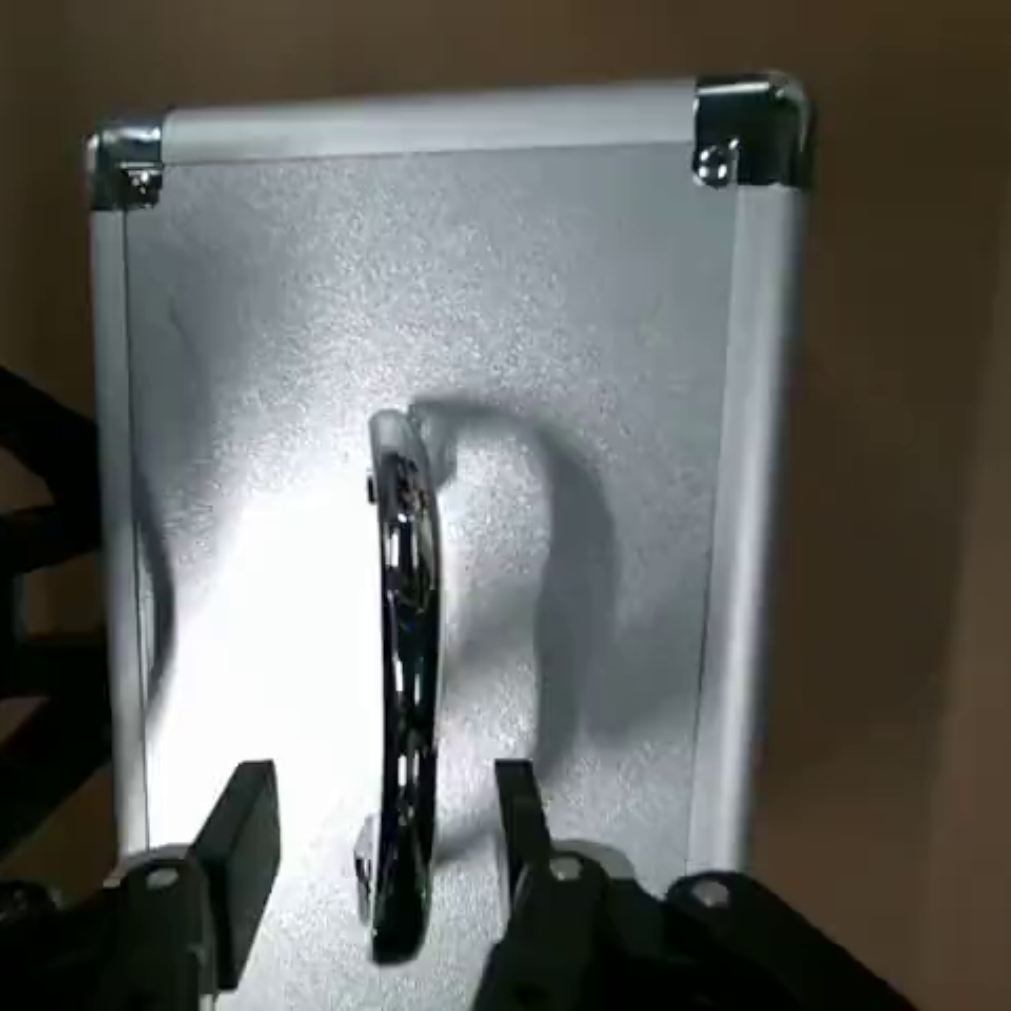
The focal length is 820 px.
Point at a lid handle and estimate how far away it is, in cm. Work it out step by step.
Location: (401, 569)
Edges: (392, 964), (410, 416)
Apparent span = √((410 − 392)² + (964 − 416)²) = 548 px
Physical span ≈ 10.2 cm
Distance = focal length × physical span / apparent span = 820 × 10.2 / 548 = 15.3 cm
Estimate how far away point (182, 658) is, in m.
0.192
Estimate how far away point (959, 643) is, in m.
0.299
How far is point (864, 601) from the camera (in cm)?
30.4
